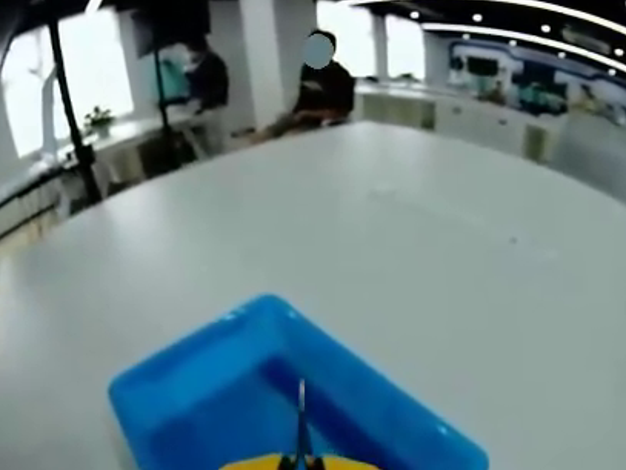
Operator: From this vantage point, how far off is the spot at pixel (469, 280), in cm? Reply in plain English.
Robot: About 30 cm.
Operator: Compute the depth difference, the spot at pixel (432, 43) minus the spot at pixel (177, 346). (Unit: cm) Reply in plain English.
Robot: About 493 cm.
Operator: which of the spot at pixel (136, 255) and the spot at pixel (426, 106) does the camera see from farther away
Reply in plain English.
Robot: I think the spot at pixel (426, 106).
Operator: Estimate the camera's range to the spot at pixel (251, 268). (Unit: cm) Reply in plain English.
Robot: 33 cm, roughly.
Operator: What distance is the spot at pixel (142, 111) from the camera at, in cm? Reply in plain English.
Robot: That's 335 cm.
